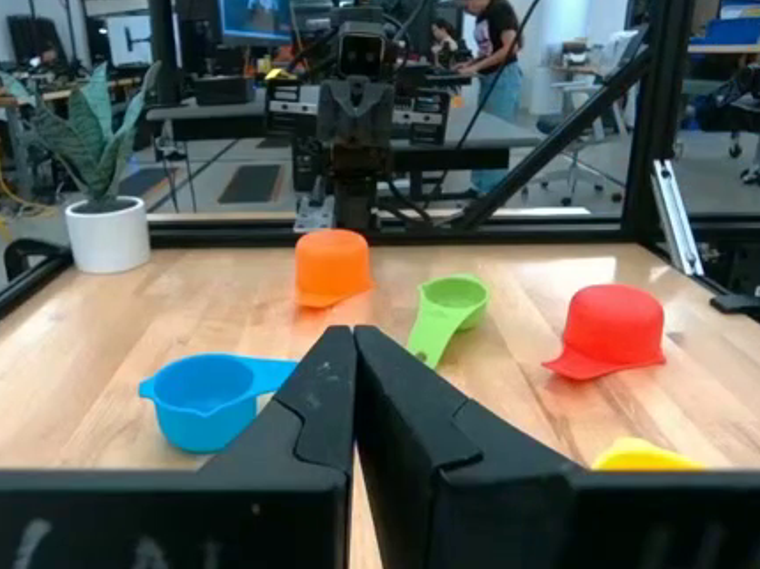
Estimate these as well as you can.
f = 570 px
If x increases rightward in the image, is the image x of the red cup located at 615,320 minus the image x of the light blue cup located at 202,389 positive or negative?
positive
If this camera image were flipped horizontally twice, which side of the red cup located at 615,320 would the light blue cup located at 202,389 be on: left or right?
left
